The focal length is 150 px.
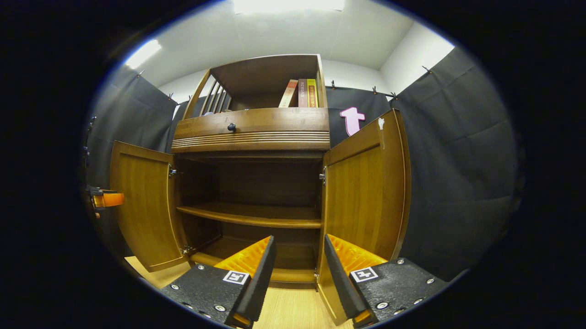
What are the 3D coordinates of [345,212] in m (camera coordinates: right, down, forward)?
(0.095, 0.093, 0.247)

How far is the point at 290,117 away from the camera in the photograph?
0.408 meters

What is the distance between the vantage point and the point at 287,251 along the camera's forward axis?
677 millimetres

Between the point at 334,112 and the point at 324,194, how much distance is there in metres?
0.792

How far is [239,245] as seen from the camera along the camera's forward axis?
679 millimetres

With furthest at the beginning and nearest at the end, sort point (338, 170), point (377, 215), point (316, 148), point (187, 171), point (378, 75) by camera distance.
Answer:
point (378, 75) → point (187, 171) → point (316, 148) → point (338, 170) → point (377, 215)

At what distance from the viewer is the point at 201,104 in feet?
3.300

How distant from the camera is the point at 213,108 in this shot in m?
0.723

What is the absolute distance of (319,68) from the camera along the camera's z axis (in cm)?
49.7

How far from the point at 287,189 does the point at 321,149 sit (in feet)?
1.354

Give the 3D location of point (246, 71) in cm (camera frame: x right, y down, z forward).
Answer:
(-27.2, -62.7, 63.3)

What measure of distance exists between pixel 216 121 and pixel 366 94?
45.83 inches

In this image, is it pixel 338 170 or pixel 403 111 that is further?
pixel 403 111

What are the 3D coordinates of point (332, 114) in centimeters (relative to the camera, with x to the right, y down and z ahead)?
(26.5, -42.2, 94.1)

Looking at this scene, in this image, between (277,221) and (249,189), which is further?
(249,189)

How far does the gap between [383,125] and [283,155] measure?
301mm

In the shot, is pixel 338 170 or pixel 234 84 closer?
pixel 338 170

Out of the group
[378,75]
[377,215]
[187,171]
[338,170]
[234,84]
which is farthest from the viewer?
[378,75]

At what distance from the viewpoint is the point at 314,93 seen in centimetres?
58.8

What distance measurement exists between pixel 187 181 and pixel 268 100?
0.728m

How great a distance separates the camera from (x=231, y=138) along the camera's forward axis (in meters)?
0.402

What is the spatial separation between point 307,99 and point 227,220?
624mm

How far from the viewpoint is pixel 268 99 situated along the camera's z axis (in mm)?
860
